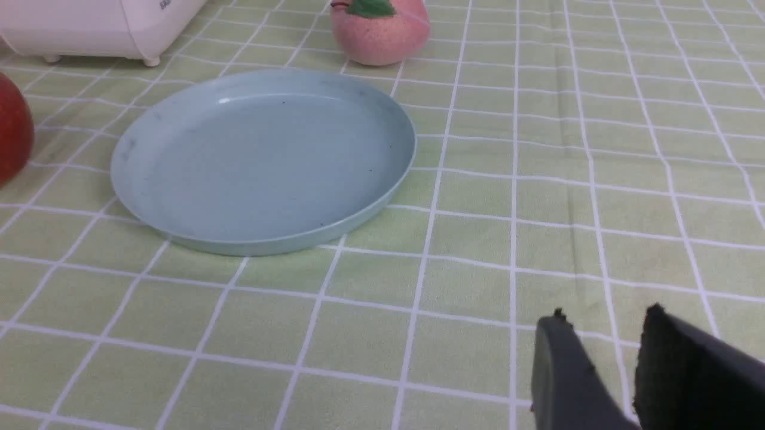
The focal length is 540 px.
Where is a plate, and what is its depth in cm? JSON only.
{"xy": [261, 163], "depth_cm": 35.2}
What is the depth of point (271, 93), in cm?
40.9
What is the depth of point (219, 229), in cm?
30.8
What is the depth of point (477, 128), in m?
0.386
